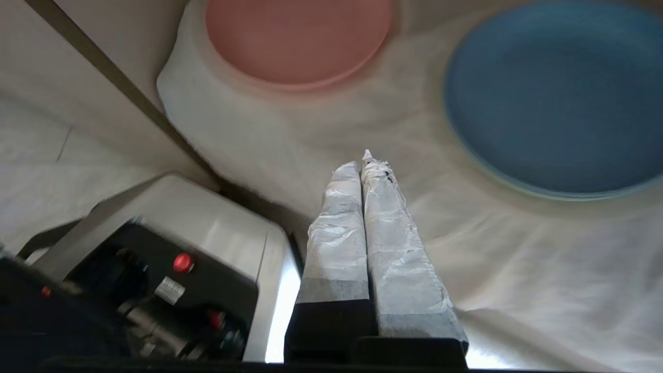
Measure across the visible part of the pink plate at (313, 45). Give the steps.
Actual size ≈ 17.8 cm
Edge pixels: (213, 45), (380, 45)
Size in the image = 380 - 213 = 167 px
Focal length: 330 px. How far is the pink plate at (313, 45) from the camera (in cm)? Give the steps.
Depth = focal length * actual size / size in the image = 330 * 17.8 / 167 = 35.2 cm
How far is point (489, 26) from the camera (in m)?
0.31
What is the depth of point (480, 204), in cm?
30.0
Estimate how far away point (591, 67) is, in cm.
28.9
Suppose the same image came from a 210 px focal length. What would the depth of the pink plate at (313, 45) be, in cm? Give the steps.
Depth = focal length * actual size / size in the image = 210 * 17.8 / 167 = 22.4 cm
